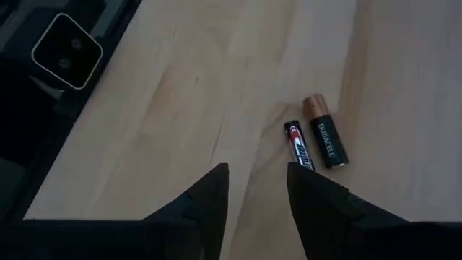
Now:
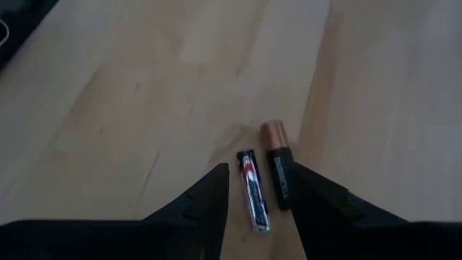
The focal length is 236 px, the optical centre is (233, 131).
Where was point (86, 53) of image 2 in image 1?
[155, 59]
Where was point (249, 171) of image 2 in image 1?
[296, 137]
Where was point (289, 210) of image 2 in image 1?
[334, 168]
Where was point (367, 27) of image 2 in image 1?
[399, 0]
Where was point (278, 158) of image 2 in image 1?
[321, 124]
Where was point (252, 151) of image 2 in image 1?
[297, 121]
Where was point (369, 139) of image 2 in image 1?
[407, 103]
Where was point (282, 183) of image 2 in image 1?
[327, 144]
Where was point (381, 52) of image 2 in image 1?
[415, 21]
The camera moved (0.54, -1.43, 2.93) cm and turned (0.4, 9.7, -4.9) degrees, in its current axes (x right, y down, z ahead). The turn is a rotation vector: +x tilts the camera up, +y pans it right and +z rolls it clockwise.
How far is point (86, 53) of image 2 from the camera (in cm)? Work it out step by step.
Match in image 1: (155, 59)
Lens distortion: small
With the camera's turn undone = (155, 59) rotated by (-0.4, -9.7, 4.9) degrees = (115, 47)
Disparity in x = 115 - 86 = 29 px
Pixels from centre = 115 - 233 = -118 px
Depth = (focal length · move right - pixels from centre · move ahead) / disparity = (236 · 0.54 - (-118) · 2.93) / 29 = (127.44 - (-345.74)) / 29 = 473.18 / 29 = 16.3 cm
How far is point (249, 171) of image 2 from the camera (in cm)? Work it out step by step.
Match in image 1: (296, 137)
Lens distortion: small
With the camera's turn undone = (296, 137) rotated by (-0.4, -9.7, 4.9) degrees = (254, 142)
Disparity in y = 142 - 171 = -29 px
Pixels from centre = 142 - 131 = 11 px
Depth = (focal length · move down - pixels from centre · move ahead) / disparity = (236 · (-1.43) - 11 · 2.93) / (-29) = (-337.48 - 32.23) / (-29) = -369.71 / (-29) = 12.7 cm
